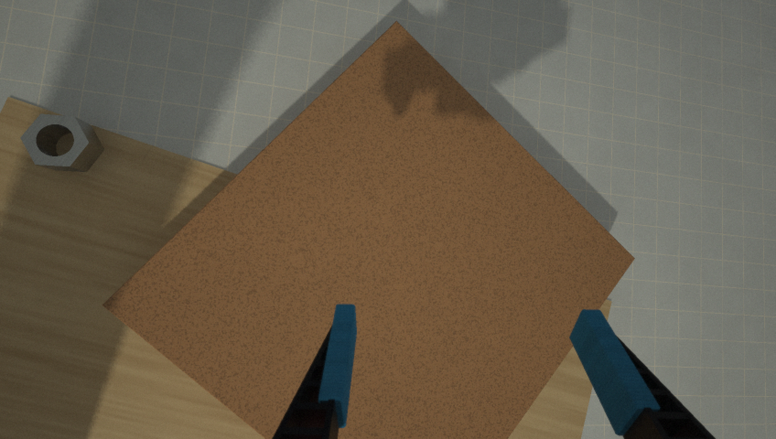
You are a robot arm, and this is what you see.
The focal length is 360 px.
(1) Closer to the jaws, the box @ (387, 241) or is it the nut @ (49, 136)?
Solution: the box
(2) Which way, and how far, should the hand shift sideways to be centered on point (517, 57)? No need to be exact.
Solution: 0.08 m right
(3) distance camera point (242, 214)
No need to be exact.
Solution: 0.22 m
(4) Is the fingertip distance to point (518, 202) shorter than 0.08 m? Yes or no?
Solution: no
(5) What is the remaining forward travel for the fingers to reach point (517, 57)? No need to be exact.
Solution: 0.25 m
(6) State whether point (242, 214) appears left or right of the gripper.
Solution: left
